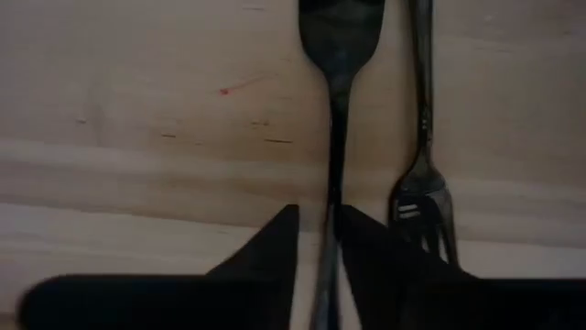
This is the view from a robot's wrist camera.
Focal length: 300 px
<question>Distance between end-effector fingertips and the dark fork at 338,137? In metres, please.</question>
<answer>0.034 metres</answer>
